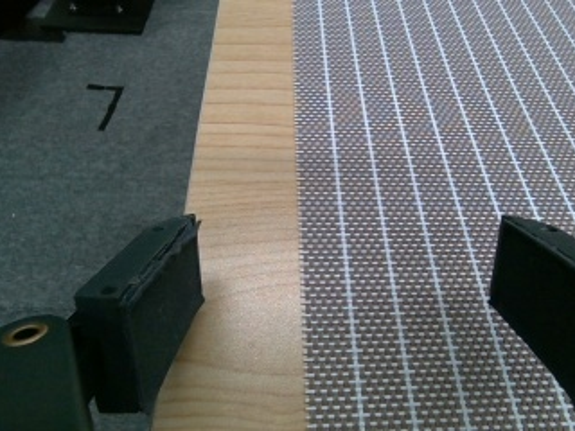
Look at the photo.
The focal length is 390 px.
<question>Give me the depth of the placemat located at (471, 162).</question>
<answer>Roughly 133 millimetres from the viewpoint.</answer>
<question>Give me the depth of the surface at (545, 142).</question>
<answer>Roughly 137 millimetres from the viewpoint.</answer>
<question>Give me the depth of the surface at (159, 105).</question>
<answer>Roughly 1046 millimetres from the viewpoint.</answer>
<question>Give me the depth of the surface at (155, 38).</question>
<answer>Roughly 1188 millimetres from the viewpoint.</answer>
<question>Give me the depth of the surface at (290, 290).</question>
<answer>Roughly 109 millimetres from the viewpoint.</answer>
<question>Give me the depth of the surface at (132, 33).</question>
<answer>Roughly 1187 millimetres from the viewpoint.</answer>
